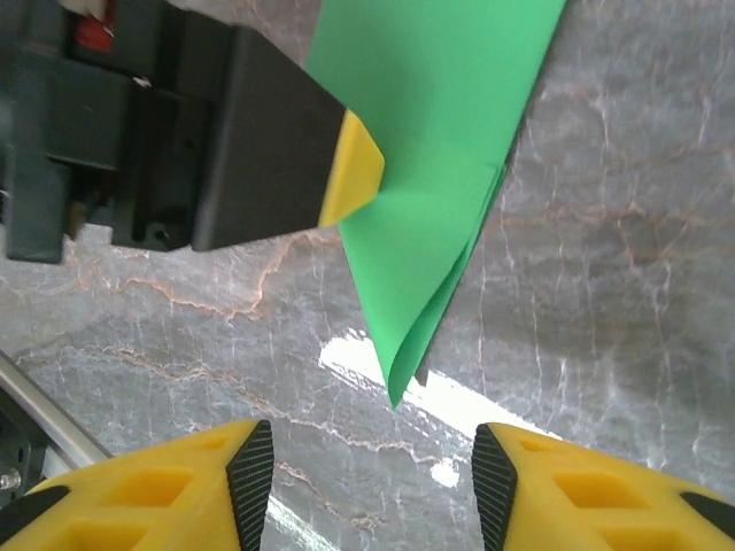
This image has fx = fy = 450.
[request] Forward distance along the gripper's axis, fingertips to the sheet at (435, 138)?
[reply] 93 mm.
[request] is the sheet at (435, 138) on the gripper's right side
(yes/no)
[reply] Yes.
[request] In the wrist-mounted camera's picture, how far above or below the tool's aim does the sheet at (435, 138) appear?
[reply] Up 46 mm.
